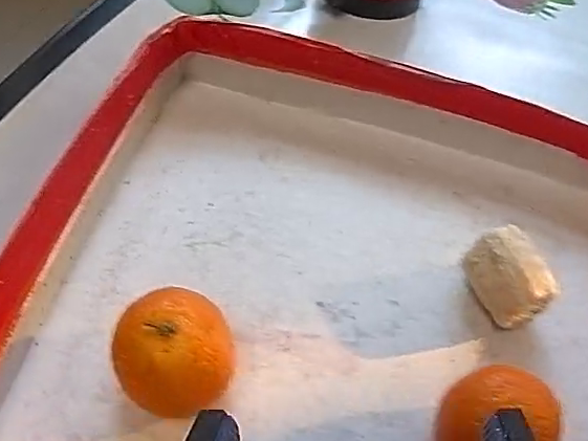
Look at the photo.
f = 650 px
Which would survive longer if the image were gradually cropped from the right: the orange at x=172, y=345 or the beige chunk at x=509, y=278?
(A) the orange (B) the beige chunk
-> A
Splitting the image with a vertical line between the orange at x=172, y=345 and the beige chunk, is the orange at x=172, y=345 in the left or right part?
(A) left (B) right
-> A
A scan reads the image's pixels row by row starting from the top. Which does it reach first, the beige chunk or the orange at x=172, y=345?
(A) the orange (B) the beige chunk
-> B
